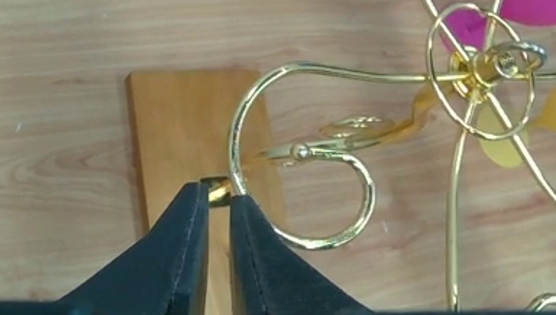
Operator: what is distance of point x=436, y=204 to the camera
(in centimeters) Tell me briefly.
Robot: 65 centimeters from the camera.
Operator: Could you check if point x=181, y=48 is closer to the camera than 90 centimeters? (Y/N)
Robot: Y
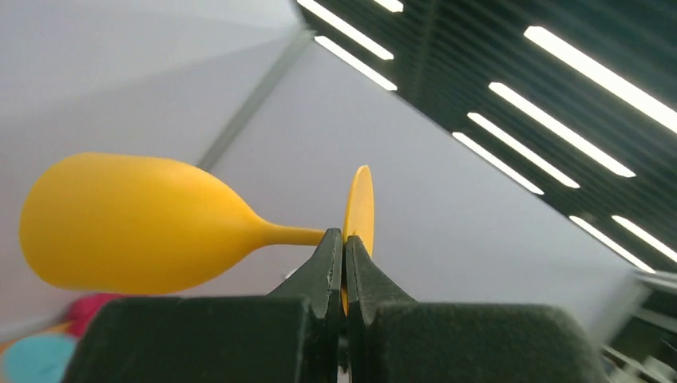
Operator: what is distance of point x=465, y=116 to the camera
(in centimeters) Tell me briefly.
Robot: 273 centimeters from the camera.
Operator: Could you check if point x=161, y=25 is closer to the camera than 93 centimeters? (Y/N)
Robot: Y
